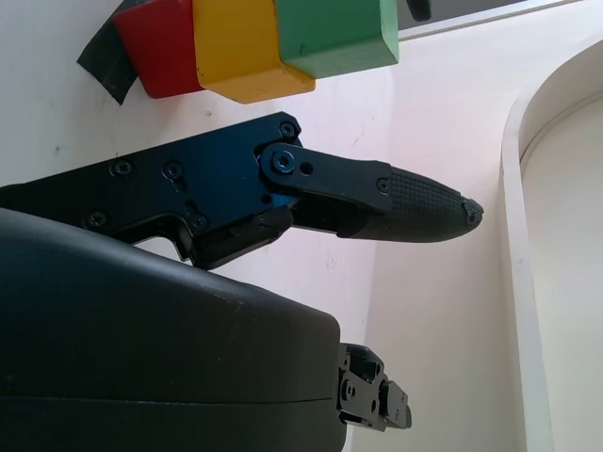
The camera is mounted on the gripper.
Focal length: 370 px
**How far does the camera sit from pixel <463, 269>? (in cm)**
75.3

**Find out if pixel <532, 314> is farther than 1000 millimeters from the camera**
No.

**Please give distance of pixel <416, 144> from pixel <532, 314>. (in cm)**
46.8

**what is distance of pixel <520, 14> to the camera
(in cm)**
108.8

